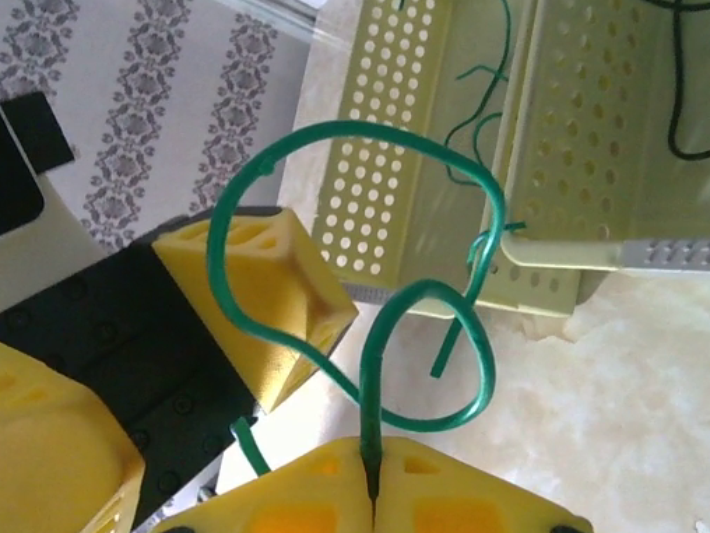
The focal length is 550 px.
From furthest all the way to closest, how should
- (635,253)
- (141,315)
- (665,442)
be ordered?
(665,442) → (635,253) → (141,315)

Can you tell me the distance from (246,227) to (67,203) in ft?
2.251

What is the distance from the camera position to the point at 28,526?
0.083 m

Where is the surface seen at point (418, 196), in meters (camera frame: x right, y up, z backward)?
(0.053, 0.059, -0.460)

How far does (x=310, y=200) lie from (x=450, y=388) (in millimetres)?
358

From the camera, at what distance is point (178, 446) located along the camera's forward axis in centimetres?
15.9

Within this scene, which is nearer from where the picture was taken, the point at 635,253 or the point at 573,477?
the point at 635,253

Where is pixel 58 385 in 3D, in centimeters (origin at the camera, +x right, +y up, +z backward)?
(-4.8, -1.9, -9.0)

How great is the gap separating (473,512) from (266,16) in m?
0.890

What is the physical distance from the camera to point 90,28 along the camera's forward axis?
2.407 ft

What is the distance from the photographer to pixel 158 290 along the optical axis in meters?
0.160

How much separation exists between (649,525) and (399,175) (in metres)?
0.305

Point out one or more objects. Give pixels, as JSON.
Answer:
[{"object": "thin green cable", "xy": [338, 130]}, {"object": "thin black cable", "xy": [675, 129]}]

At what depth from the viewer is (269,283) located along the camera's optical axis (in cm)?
11.5

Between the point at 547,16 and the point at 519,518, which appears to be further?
the point at 547,16

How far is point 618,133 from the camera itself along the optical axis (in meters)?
0.275

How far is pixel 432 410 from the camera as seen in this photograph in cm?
39.2

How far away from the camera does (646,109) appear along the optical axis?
0.925ft
